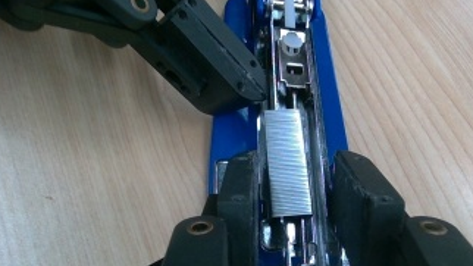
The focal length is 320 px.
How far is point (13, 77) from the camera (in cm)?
12.6
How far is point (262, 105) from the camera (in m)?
0.117
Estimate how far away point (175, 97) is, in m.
0.136
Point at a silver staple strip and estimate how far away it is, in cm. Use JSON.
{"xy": [288, 169], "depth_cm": 9.0}
